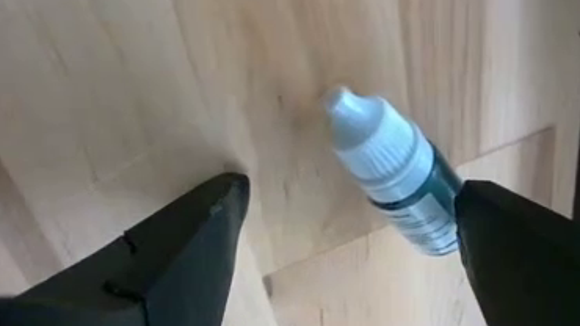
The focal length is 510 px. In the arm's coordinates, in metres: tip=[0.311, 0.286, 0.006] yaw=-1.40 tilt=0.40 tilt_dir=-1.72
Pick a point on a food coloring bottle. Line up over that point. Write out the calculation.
Food coloring bottle: at (400, 176)
Where the gripper would land: (347, 192)
Offset right in the picture ~ 0.003 m
Offset up in the picture ~ 0.013 m
Picture right, in the arm's axes = (cos(yaw), sin(yaw)) = (cos(-1.40), sin(-1.40)) = (0.170, -0.985)
Picture up, in the arm's axes = (-sin(yaw), cos(yaw)) = (0.985, 0.170)
Move = offset right * picture right + offset up * picture up = 0.003 * (0.170, -0.985) + 0.013 * (0.985, 0.170) = (0.013, -0.001) m
New position = tip + move = (0.311, 0.286) + (0.013, -0.001) = (0.324, 0.285) m
Length of the move = sqrt(0.013**2 + (-0.001)**2) = 0.013 m
Lined up to begin with (within 0.02 m)? 0.013 < 0.02, so yes
